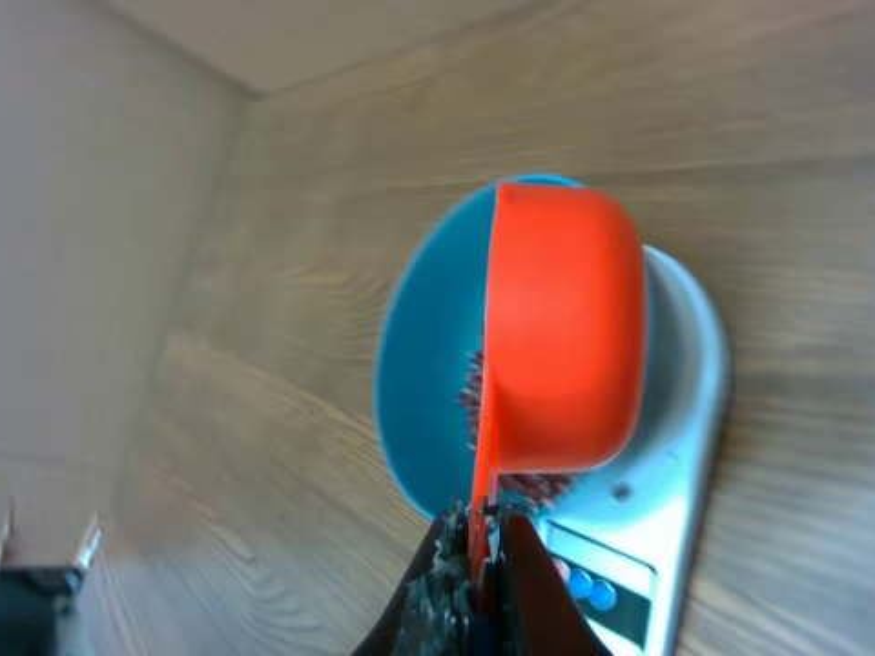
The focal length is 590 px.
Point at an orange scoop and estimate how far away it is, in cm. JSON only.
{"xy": [566, 265], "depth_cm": 10.5}
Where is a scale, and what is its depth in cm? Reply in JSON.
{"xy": [618, 531], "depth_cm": 29.2}
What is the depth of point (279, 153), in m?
0.79
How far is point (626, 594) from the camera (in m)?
0.28
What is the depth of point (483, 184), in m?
0.47
